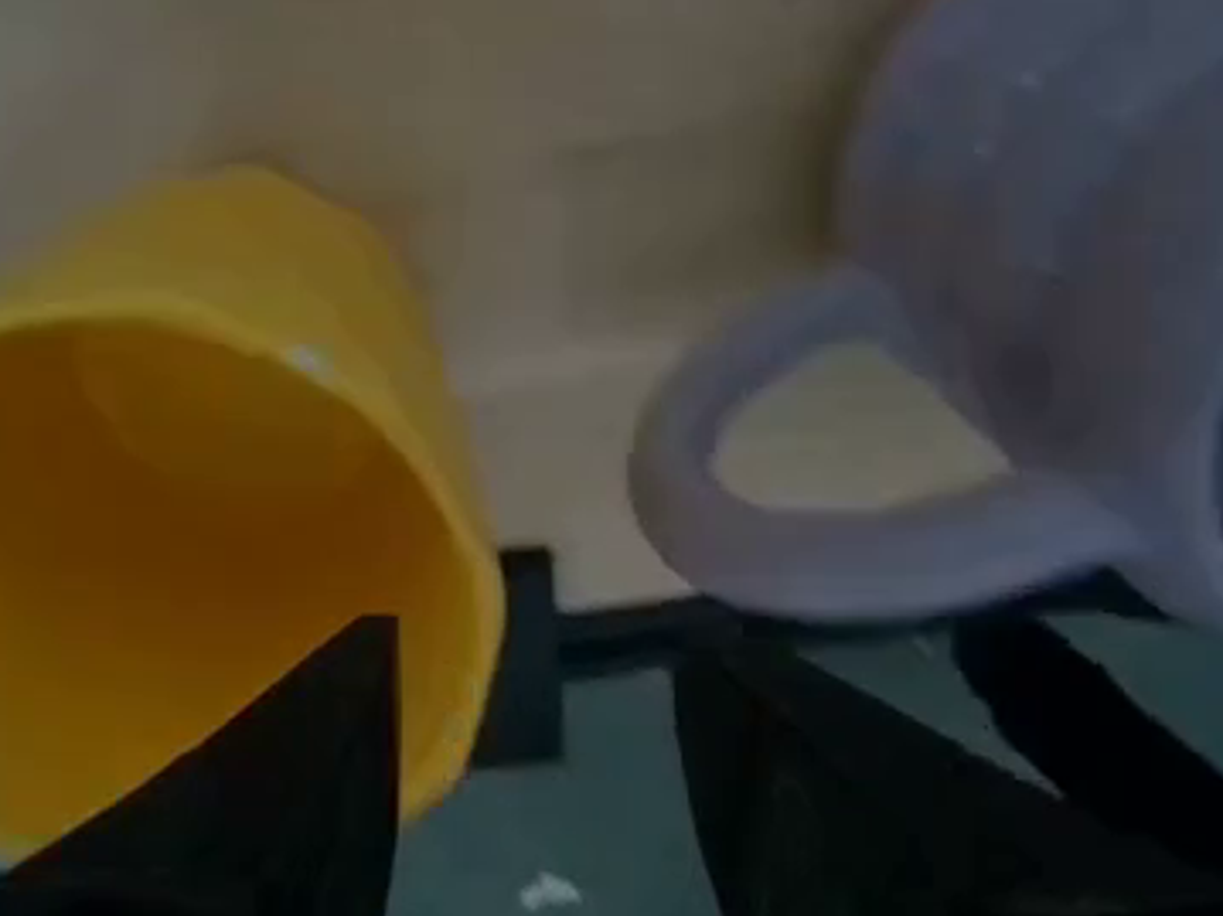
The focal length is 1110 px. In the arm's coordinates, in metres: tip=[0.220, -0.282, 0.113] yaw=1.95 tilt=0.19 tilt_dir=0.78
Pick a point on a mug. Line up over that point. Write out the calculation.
Mug: pixel (1187, 188)
Where the gripper would land: (455, 257)
Offset right in the picture ≈ 0.070 m
Offset up in the picture ≈ 0.040 m
Picture right, in the arm's axes = (cos(yaw), sin(yaw)) = (cos(1.95), sin(1.95)) = (-0.370, 0.929)
Picture up, in the arm's axes = (-sin(yaw), cos(yaw)) = (-0.929, -0.370)
Move = offset right · picture right + offset up · picture up = 0.070 · (-0.370, 0.929) + 0.040 · (-0.929, -0.370) = (-0.063, 0.050) m
New position = tip + move = (0.220, -0.282) + (-0.063, 0.050) = (0.157, -0.232) m
Distance to move = √((-0.063)² + 0.050²) = 0.080 m
Lined up before moving (within 0.02 m)? 0.080 ≥ 0.02, so no
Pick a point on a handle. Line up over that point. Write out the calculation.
Handle: pixel (938, 553)
Where the gripper would land: (455, 257)
Offset right in the picture ≈ 0.051 m
Offset up in the picture ≈ -0.004 m
Picture right, in the arm's axes = (cos(yaw), sin(yaw)) = (cos(1.95), sin(1.95)) = (-0.370, 0.929)
Picture up, in the arm's axes = (-sin(yaw), cos(yaw)) = (-0.929, -0.370)
Move = offset right · picture right + offset up · picture up = 0.051 · (-0.370, 0.929) + (-0.004) · (-0.929, -0.370) = (-0.015, 0.049) m
New position = tip + move = (0.220, -0.282) + (-0.015, 0.049) = (0.205, -0.233) m
Distance to move = √((-0.015)² + 0.049²) = 0.051 m
Lined up before moving (within 0.02 m)? 0.051 ≥ 0.02, so no
